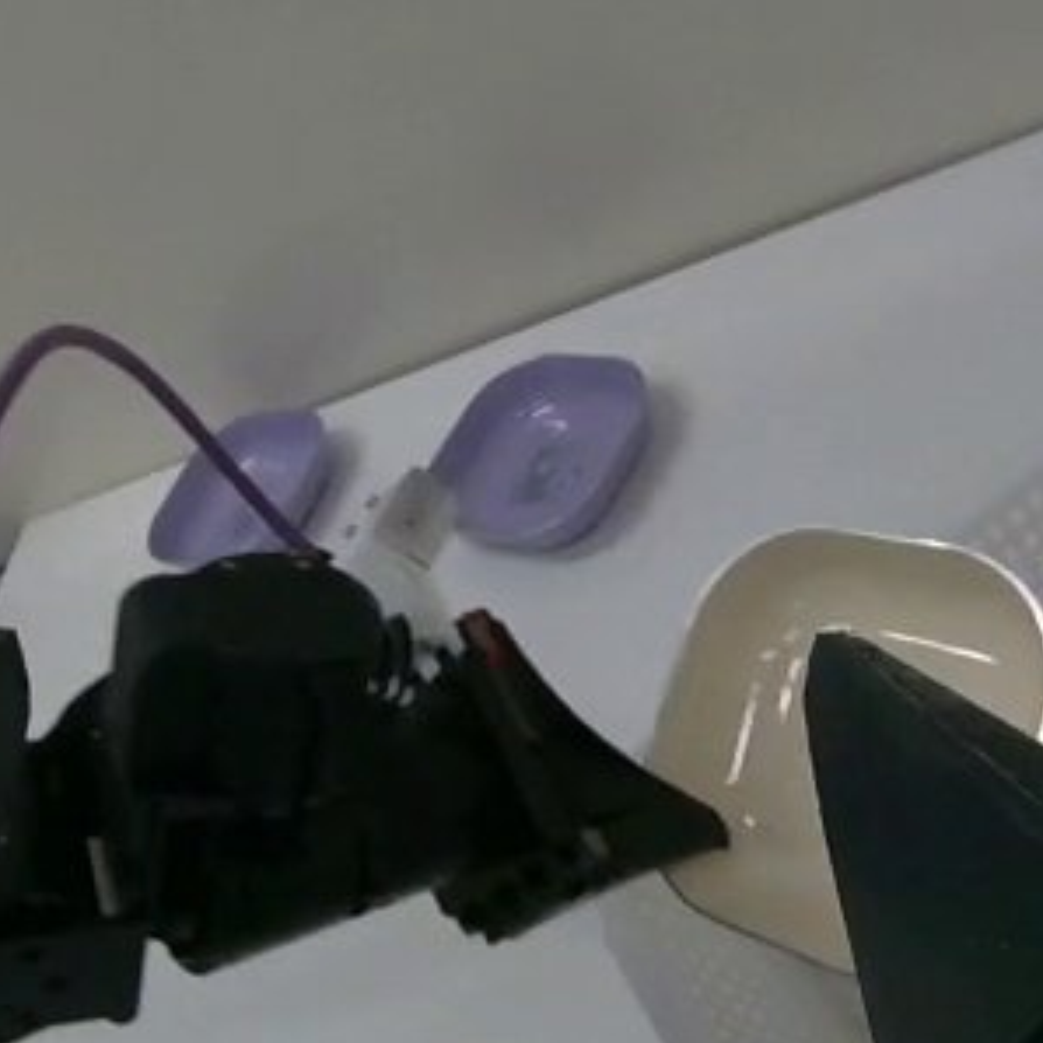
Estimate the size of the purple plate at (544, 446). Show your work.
Real size ~ 14.6 cm
Edge pixels: (479, 544), (604, 358)
Apparent size = sqrt((604 - 479)**2 + (544 - 358)**2) = 224 px
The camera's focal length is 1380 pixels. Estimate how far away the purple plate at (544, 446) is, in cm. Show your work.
Depth = focal length * real size / apparent size = 1380 * 14.6 / 224 = 89.9 cm
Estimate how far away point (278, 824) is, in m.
0.391
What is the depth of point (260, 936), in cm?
39.0
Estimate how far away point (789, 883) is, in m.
0.493
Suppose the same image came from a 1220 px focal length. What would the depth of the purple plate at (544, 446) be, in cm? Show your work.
Depth = focal length * real size / apparent size = 1220 * 14.6 / 224 = 79.5 cm
